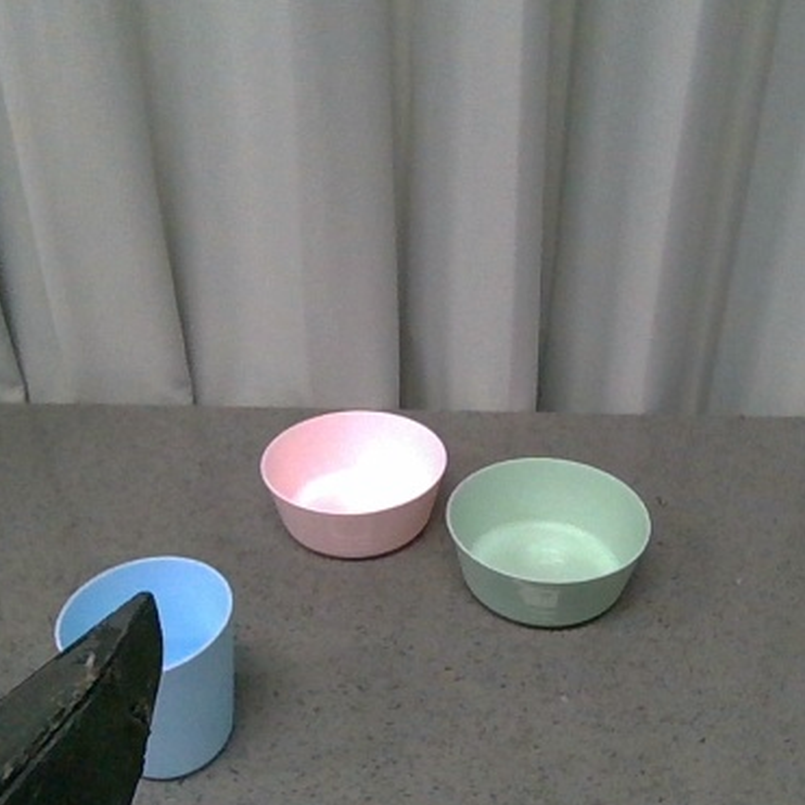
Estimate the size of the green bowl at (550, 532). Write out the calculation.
True size ≈ 11.4 cm
Opposite edges: (456, 542), (645, 542)
Size in pixels = 645 − 456 = 189 px
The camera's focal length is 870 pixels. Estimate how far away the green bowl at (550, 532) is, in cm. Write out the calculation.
Depth = focal length × true size ÷ size in pixels = 870 × 11.4 ÷ 189 = 52.5 cm
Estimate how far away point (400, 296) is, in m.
0.70
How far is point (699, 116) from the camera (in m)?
0.60
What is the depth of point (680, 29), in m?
0.57
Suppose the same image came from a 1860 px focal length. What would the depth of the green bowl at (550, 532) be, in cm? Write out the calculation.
Depth = focal length × true size ÷ size in pixels = 1860 × 11.4 ÷ 189 = 112.2 cm
